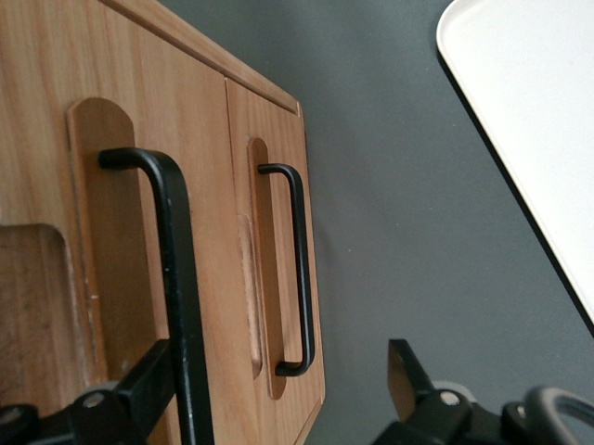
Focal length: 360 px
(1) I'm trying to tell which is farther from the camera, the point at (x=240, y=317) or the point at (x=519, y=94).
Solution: the point at (x=519, y=94)
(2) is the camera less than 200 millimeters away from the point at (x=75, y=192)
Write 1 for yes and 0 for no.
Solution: 1
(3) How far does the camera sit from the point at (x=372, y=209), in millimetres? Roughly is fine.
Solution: 386 millimeters
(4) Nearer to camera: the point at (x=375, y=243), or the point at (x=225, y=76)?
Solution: the point at (x=225, y=76)
